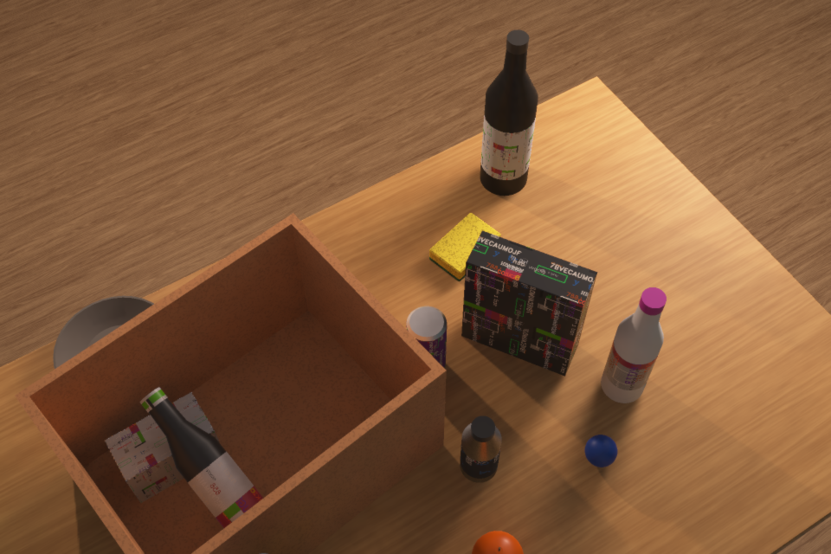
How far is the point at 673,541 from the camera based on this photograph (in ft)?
4.19

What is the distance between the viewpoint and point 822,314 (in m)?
1.45

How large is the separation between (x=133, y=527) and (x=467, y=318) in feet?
1.71

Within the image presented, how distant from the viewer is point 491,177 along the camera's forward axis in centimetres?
155.0

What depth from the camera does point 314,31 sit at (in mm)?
2871

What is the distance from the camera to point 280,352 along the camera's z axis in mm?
1425

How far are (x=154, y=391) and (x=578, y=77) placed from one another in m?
1.85

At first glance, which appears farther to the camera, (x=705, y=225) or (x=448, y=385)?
(x=705, y=225)

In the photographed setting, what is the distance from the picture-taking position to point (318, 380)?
1.40 meters

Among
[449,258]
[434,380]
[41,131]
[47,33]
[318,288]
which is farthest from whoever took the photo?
[47,33]

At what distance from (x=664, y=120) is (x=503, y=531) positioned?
5.603ft

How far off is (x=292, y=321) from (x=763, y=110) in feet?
5.73

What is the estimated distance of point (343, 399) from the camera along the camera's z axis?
138.5cm

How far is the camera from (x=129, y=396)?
4.247ft

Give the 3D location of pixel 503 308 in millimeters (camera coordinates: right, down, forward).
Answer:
(117, 42, 1328)

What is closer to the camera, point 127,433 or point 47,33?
point 127,433

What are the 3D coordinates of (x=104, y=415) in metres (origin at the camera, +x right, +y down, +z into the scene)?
(-0.400, 0.178, 1.283)
